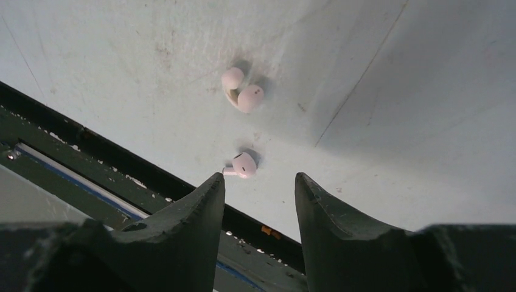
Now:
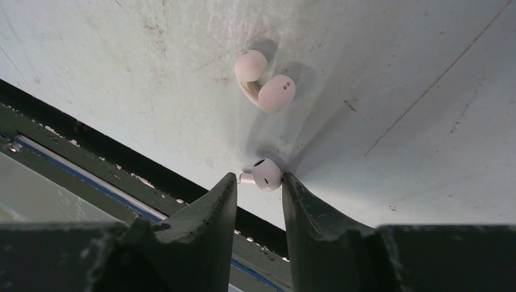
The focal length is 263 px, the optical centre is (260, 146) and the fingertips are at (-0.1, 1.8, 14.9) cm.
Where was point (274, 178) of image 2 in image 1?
[250, 167]
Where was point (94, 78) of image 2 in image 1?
[107, 89]
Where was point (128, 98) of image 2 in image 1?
[134, 105]
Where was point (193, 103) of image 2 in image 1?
[188, 108]
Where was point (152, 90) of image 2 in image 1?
[155, 98]
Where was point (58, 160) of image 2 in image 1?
[54, 167]
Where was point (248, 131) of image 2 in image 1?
[230, 130]
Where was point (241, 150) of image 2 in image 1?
[224, 146]
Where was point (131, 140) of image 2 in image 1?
[131, 143]
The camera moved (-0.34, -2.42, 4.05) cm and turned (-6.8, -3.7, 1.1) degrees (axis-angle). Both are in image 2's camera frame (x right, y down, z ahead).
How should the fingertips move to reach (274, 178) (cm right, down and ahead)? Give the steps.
Same point in image 1: (250, 167)
Lens distortion: small
Without the rotation = (250, 167) rotated by (6.8, 3.7, -1.1) degrees = (267, 136)
Disparity in y = 136 − 178 = -42 px
Pixels from centre = 136 − 146 = -10 px
Depth = (focal length × move down − pixels from centre × move ahead) ÷ disparity = (263 × (-2.42) − (-10) × 4.05) ÷ (-42) = (-636.46 − (-40.5)) ÷ (-42) = -595.96 ÷ (-42) = 14.2 cm
Right of the camera = (x − centre x) × depth ÷ focal length = (274 − 260) × 14.2 ÷ 263 = 0.8 cm
Down from the camera = (y − centre y) × depth ÷ focal length = (178 − 146) × 14.2 ÷ 263 = 1.7 cm
From the fingertips = (right, down, depth) − fingertips = (0.8, 1.7, 14.2) − (-0.1, 1.8, 14.9) = (0.9, -0.1, -0.7) cm
Between the fingers? yes
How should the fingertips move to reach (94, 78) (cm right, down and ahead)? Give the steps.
Same point in image 1: (107, 89)
Lens distortion: small
Without the rotation = (107, 89) rotated by (6.8, 3.7, -1.1) degrees = (123, 61)
Disparity in x = 123 − 94 = 29 px
Pixels from centre = 123 − 260 = -137 px
Depth = (focal length × move right − pixels from centre × move ahead) ÷ disparity = (263 × (-0.34) − (-137) × 4.05) ÷ 29 = (-89.42 − (-554.85)) ÷ 29 = 465.43 ÷ 29 = 16.0 cm
Right of the camera = (x − centre x) × depth ÷ focal length = (94 − 260) × 16.0 ÷ 263 = -10.1 cm
Down from the camera = (y − centre y) × depth ÷ focal length = (78 − 146) × 16.0 ÷ 263 = -4.1 cm
From the fingertips = (right, down, depth) − fingertips = (-10.1, -4.1, 16.0) − (-0.1, 1.8, 14.9) = (-10.0, -5.9, 1.1) cm
Between the fingers? no
